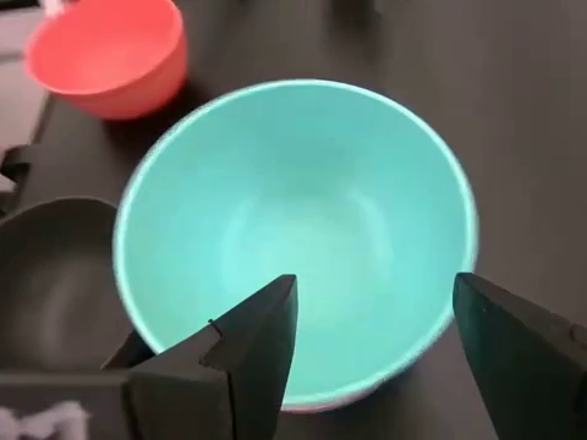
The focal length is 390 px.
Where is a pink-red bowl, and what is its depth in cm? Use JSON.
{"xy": [105, 50], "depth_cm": 42.9}
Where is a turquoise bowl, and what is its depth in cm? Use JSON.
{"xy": [301, 182], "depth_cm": 23.6}
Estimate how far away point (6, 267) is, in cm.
29.8
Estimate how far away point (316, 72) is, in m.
0.429
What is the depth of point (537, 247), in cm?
31.9
